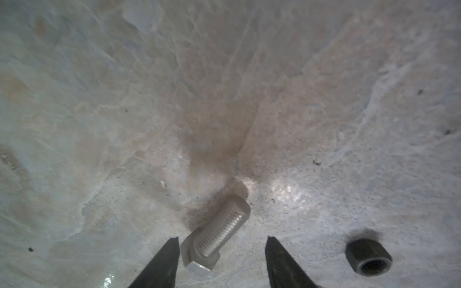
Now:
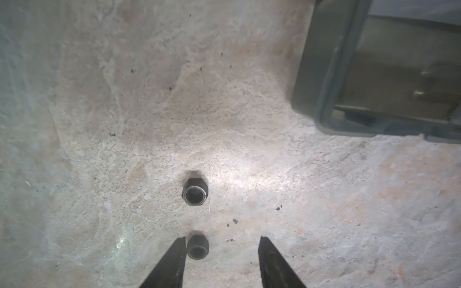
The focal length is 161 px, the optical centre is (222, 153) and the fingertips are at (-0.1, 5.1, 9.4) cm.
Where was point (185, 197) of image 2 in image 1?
[362, 264]
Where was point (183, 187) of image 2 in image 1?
[350, 245]
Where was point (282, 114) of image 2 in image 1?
out of view
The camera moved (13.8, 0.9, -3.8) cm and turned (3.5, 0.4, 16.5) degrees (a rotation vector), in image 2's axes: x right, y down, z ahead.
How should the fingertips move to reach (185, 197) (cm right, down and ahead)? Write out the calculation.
Match in image 1: (362, 264)
Lens distortion: small
With the camera's turn undone = (362, 264) rotated by (-3.5, -0.4, -16.5) degrees = (393, 232)
Shift in x = 393 - 185 = 208 px
Pixels from centre = 393 - 222 = 171 px
Depth = (focal length * move right - pixels from centre * move ahead) / shift = (161 * 13.8 - 171 * (-3.8)) / 208 = (2221.8 - (-649.8)) / 208 = 2871.6 / 208 = 13.8 cm
Right of the camera: about -3.2 cm
Down from the camera: about 3.5 cm
From the fingertips = (right, down, depth) - fingertips = (-3.2, 3.5, 13.8) - (-0.1, 5.1, 9.4) = (-3.1, -1.6, 4.4) cm
Is that point where the fingertips would close? no
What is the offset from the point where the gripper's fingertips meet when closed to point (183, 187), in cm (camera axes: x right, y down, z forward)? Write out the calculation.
Match in image 1: (350, 245)
Lens distortion: small
With the camera's turn undone = (350, 245) rotated by (-3.5, -0.4, -16.5) degrees = (375, 216)
Shift in x = 375 - 183 = 192 px
Pixels from centre = 375 - 222 = 153 px
Depth = (focal length * move right - pixels from centre * move ahead) / shift = (161 * 13.8 - 153 * (-3.8)) / 192 = (2221.8 - (-581.4)) / 192 = 2803.2 / 192 = 14.6 cm
Right of the camera: about -3.5 cm
Down from the camera: about 2.9 cm
From the fingertips = (right, down, depth) - fingertips = (-3.5, 2.9, 14.6) - (-0.1, 5.1, 9.4) = (-3.4, -2.2, 5.2) cm
Is that point where the fingertips would close? no
